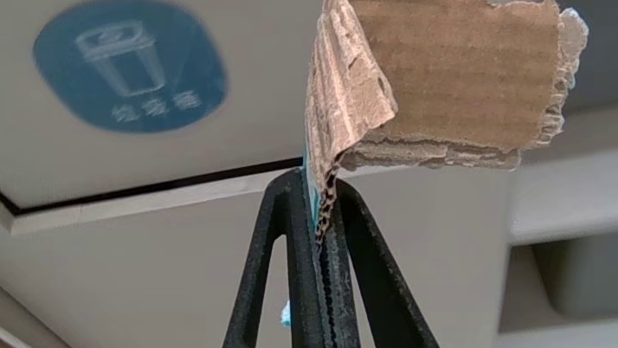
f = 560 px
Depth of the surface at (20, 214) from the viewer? 0.396 m
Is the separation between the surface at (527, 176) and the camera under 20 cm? no
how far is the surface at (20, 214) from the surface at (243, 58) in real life 0.220 m
